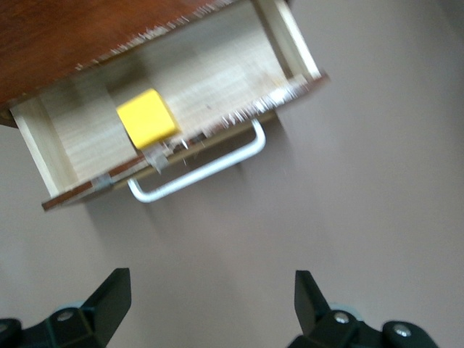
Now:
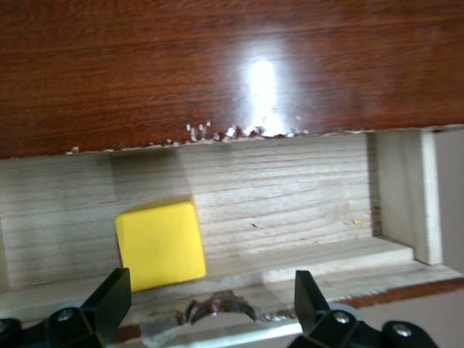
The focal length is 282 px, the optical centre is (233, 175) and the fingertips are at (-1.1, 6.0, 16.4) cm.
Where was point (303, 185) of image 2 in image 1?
[231, 72]
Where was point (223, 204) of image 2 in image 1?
[185, 101]
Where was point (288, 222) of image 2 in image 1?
[230, 99]
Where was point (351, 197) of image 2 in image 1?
[266, 68]
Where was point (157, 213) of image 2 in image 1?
[137, 101]
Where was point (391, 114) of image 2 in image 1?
out of view
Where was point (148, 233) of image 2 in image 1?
[136, 113]
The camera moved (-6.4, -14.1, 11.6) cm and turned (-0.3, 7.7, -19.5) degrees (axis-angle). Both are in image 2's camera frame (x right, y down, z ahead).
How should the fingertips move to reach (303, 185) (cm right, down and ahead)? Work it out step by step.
In image 1: (231, 72)
Lens distortion: small
Corrected for the turn = (231, 72) rotated by (0.3, -7.7, 19.5) degrees = (229, 69)
Shift in y = 69 - 185 = -116 px
Pixels from centre = 69 - 175 = -106 px
Depth = (focal length × move down - pixels from centre × move ahead) / shift = (282 × (-14.1) - (-106) × 11.6) / (-116) = (-3976.2 - (-1229.6)) / (-116) = -2746.6 / (-116) = 23.7 cm
Right of the camera = (x - centre x) × depth / focal length = (303 - 233) × 23.7 / 282 = 5.9 cm
Down from the camera = (y - centre y) × depth / focal length = (185 - 175) × 23.7 / 282 = 0.8 cm
Offset = (right, down, depth) - fingertips = (5.9, 0.8, 23.7) - (-1.1, 6.0, 16.4) = (7.0, -5.2, 7.3) cm
Would the fingertips close on that exact spot? no
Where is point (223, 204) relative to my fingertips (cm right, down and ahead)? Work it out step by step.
In image 1: (185, 101)
Lens distortion: small
Corrected for the turn = (185, 101) rotated by (0.3, -7.7, 19.5) degrees = (174, 79)
Shift in y = 79 - 204 = -125 px
Pixels from centre = 79 - 175 = -96 px
Depth = (focal length × move down - pixels from centre × move ahead) / shift = (282 × (-14.1) - (-96) × 11.6) / (-125) = (-3976.2 - (-1113.6)) / (-125) = -2862.6 / (-125) = 22.9 cm
Right of the camera = (x - centre x) × depth / focal length = (223 - 233) × 22.9 / 282 = -0.8 cm
Down from the camera = (y - centre y) × depth / focal length = (204 - 175) × 22.9 / 282 = 2.4 cm
Offset = (right, down, depth) - fingertips = (-0.8, 2.4, 22.9) - (-1.1, 6.0, 16.4) = (0.3, -3.6, 6.5) cm
Would the fingertips close on that exact spot? no
